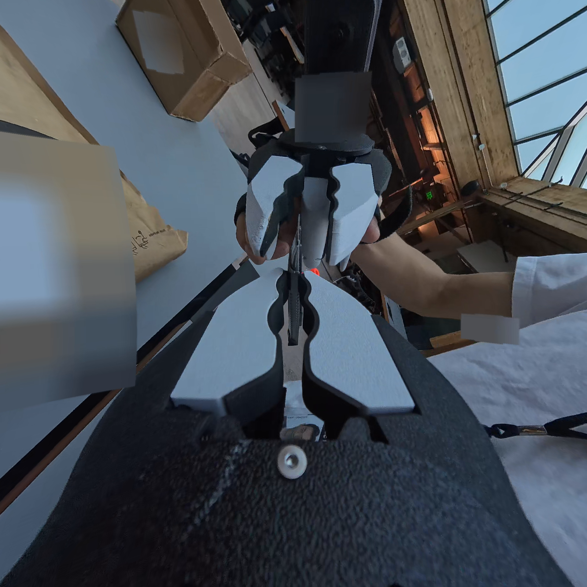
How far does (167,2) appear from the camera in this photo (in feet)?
1.510

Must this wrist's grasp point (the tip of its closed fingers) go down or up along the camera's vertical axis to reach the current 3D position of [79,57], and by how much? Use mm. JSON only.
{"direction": "up", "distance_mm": 378}

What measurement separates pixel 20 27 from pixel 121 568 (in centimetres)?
61.7

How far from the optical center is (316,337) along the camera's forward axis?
84 mm

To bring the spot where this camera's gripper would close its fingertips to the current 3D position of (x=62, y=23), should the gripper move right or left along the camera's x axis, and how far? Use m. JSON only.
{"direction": "left", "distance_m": 0.375}

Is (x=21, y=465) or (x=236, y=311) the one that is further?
(x=21, y=465)

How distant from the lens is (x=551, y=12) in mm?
4178

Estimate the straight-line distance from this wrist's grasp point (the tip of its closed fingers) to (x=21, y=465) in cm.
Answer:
28.2

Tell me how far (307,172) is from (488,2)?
26.798ft

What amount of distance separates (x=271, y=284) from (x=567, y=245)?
622.8 centimetres

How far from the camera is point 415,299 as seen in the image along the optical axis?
0.372 m

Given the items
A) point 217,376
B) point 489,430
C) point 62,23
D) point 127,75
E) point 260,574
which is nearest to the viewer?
point 260,574

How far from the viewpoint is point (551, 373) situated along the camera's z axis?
243 millimetres

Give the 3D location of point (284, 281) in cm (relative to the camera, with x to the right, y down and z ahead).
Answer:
(-0.5, -0.6, 12.1)

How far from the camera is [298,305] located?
0.429 feet

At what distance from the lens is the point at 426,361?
7.6 centimetres

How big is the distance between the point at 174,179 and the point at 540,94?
25.324 ft

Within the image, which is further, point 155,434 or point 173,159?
point 173,159

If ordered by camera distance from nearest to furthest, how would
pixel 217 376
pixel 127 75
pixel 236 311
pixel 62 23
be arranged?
1. pixel 217 376
2. pixel 236 311
3. pixel 62 23
4. pixel 127 75

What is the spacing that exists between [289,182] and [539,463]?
0.308 m

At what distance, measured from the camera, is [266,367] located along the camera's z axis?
0.236 ft

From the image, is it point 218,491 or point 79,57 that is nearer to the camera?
point 218,491

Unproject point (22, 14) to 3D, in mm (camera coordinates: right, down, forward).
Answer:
(-384, -396, 349)

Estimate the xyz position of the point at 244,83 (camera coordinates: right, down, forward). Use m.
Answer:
(-0.737, -3.144, 3.678)

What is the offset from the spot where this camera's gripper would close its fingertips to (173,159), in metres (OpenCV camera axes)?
(-0.250, -0.268, 0.370)

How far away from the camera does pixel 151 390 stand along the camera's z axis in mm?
65
